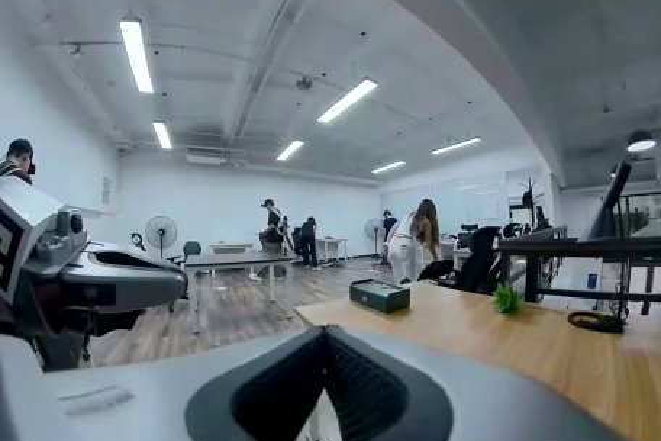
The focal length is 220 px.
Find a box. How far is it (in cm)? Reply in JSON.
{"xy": [380, 298], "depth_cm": 85.2}
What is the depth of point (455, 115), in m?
4.604
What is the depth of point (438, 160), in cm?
594.9
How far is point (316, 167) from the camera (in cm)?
656.8
